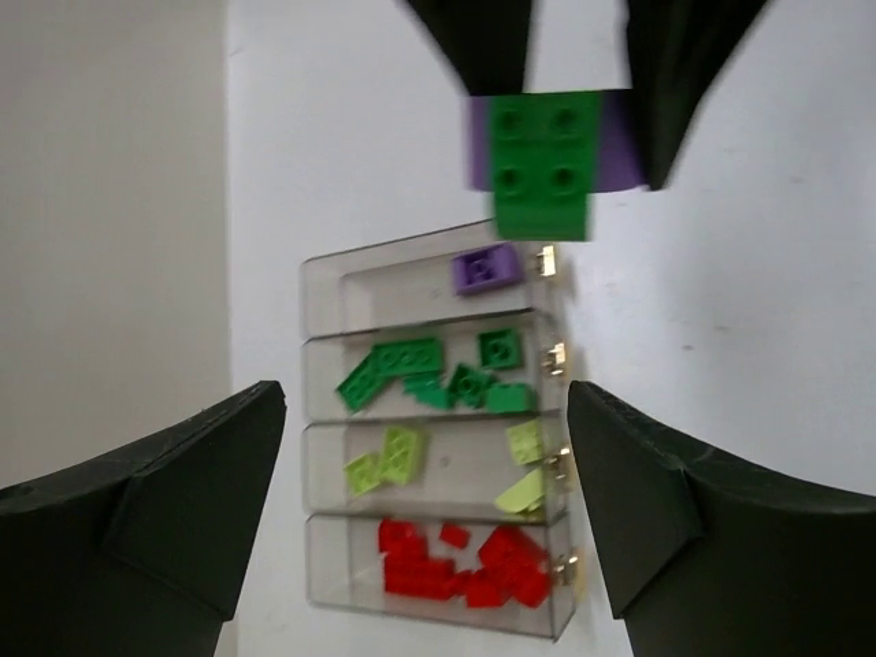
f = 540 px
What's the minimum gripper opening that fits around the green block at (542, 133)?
31 mm

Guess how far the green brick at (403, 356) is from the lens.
501 mm

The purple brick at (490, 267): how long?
59 mm

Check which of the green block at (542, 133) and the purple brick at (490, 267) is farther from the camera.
the purple brick

